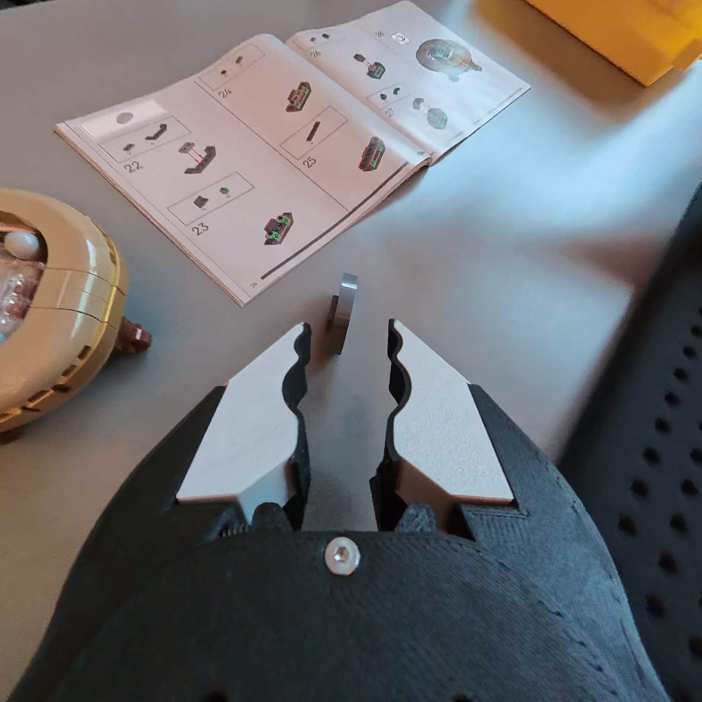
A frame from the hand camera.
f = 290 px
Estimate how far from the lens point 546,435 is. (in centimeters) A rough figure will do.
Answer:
The depth is 18 centimeters.
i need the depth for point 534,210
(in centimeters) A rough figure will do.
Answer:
25 centimeters or so.
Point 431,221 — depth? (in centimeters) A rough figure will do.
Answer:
Somewhere near 22 centimeters.
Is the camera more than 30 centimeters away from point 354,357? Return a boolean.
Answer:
False
